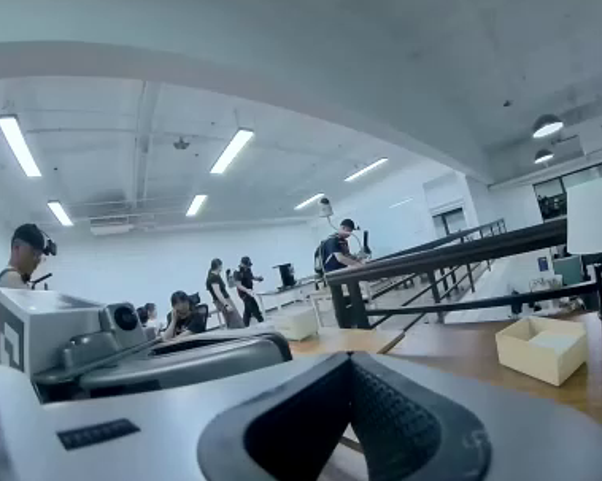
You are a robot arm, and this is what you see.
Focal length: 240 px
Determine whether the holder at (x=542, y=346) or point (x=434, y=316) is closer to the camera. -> the holder at (x=542, y=346)
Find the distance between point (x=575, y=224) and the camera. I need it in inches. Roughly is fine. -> roughly 12 in
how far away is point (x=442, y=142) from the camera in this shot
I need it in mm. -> roughly 2649 mm
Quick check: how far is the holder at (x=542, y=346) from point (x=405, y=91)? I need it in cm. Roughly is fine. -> roughly 281 cm
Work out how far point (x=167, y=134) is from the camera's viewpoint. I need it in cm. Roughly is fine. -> roughly 329 cm
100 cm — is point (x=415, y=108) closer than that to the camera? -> no
